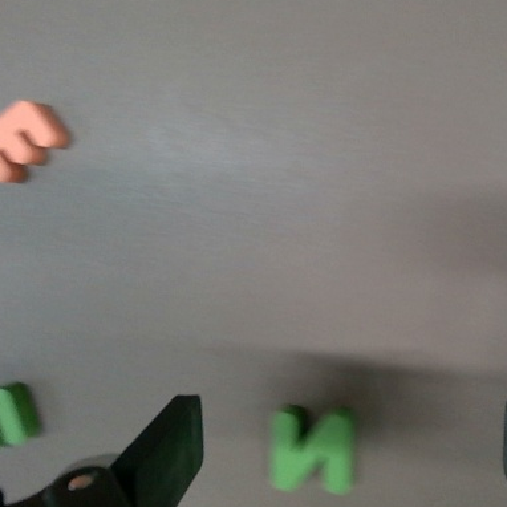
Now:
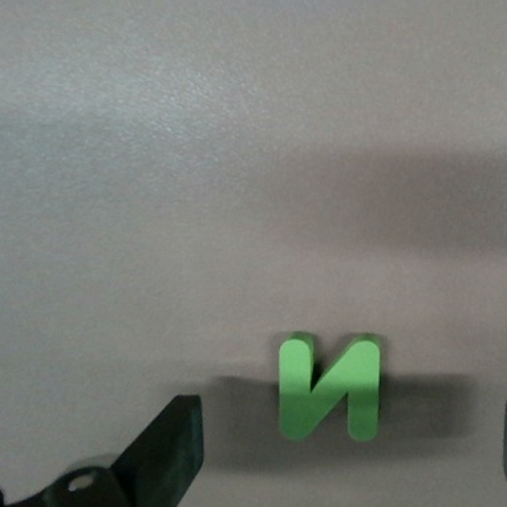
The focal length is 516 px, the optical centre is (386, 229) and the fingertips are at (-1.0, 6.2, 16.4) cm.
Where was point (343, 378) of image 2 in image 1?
[325, 444]
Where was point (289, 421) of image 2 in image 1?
[281, 476]
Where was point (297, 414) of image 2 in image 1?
[287, 471]
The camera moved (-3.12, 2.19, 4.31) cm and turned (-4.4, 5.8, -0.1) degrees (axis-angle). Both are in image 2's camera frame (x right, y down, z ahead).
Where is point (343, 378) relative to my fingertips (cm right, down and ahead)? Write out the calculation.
Match in image 1: (325, 444)
Lens distortion: small
Corrected for the turn = (325, 444) rotated by (4.4, -5.8, 0.1) degrees = (273, 402)
Disparity in x = 273 − 343 = -70 px
Pixels from centre = 273 − 386 = -113 px
Depth = (focal length × move right − pixels from centre × move ahead) ÷ disparity = (516 × (-3.12) − (-113) × 4.31) ÷ (-70) = (-1609.92 − (-487.03)) ÷ (-70) = -1122.89 ÷ (-70) = 16.0 cm
Right of the camera = (x − centre x) × depth ÷ focal length = (343 − 386) × 16.0 ÷ 516 = -1.3 cm
Down from the camera = (y − centre y) × depth ÷ focal length = (378 − 229) × 16.0 ÷ 516 = 4.6 cm
From the fingertips = (right, down, depth) − fingertips = (-1.3, 4.6, 16.0) − (-1.0, 6.2, 16.4) = (-0.3, -1.6, -0.4) cm
Between the fingers? maybe
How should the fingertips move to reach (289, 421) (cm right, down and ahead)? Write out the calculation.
Match in image 1: (281, 476)
Lens distortion: small
Corrected for the turn = (281, 476) rotated by (4.4, -5.8, 0.1) degrees = (229, 434)
Disparity in x = 229 − 289 = -60 px
Pixels from centre = 229 − 386 = -157 px
Depth = (focal length × move right − pixels from centre × move ahead) ÷ disparity = (516 × (-3.12) − (-157) × 4.31) ÷ (-60) = (-1609.92 − (-676.67)) ÷ (-60) = -933.25 ÷ (-60) = 15.6 cm
Right of the camera = (x − centre x) × depth ÷ focal length = (289 − 386) × 15.6 ÷ 516 = -2.9 cm
Down from the camera = (y − centre y) × depth ÷ focal length = (421 − 229) × 15.6 ÷ 516 = 5.8 cm
From the fingertips = (right, down, depth) − fingertips = (-2.9, 5.8, 15.6) − (-1.0, 6.2, 16.4) = (-1.9, -0.4, -0.8) cm
Between the fingers? yes
